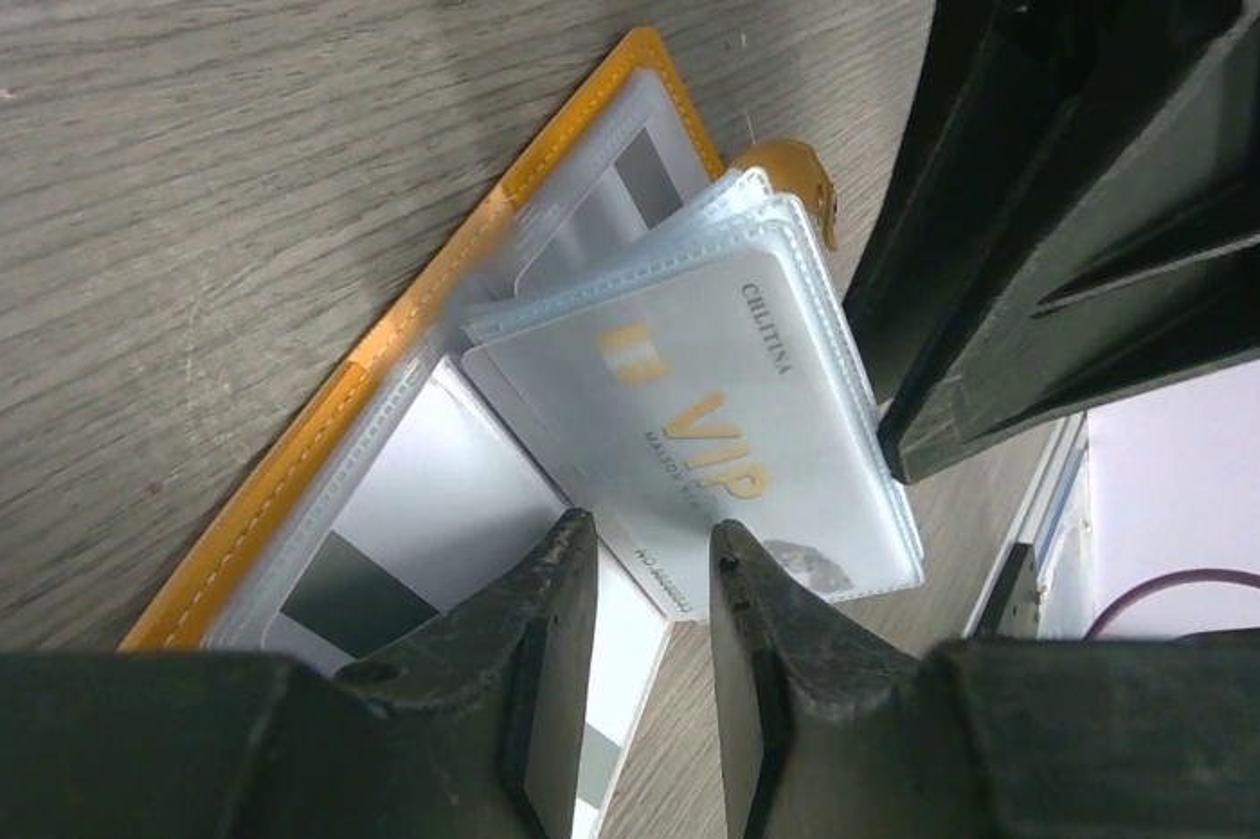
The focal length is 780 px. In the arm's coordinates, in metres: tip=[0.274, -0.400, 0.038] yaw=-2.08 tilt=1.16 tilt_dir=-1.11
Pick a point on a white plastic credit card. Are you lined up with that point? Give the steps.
White plastic credit card: at (627, 604)
Where the gripper would land, going straight down: (642, 529)
Offset right in the image: about 0.011 m
Offset up in the image: about -0.018 m
Image right, in the arm's axes = (cos(yaw), sin(yaw)) = (cos(-2.08), sin(-2.08)) = (-0.487, -0.873)
Image up, in the arm's axes = (-sin(yaw), cos(yaw)) = (0.873, -0.487)
Move = offset right * image right + offset up * image up = 0.011 * (-0.487, -0.873) + (-0.018) * (0.873, -0.487) = (-0.021, -0.001) m
Target = tip + move = (0.274, -0.400) + (-0.021, -0.001) = (0.253, -0.401) m
Length of the move = sqrt((-0.021)^2 + (-0.001)^2) = 0.021 m
Lined up (within 0.02 m)? 0.021 >= 0.02, so no
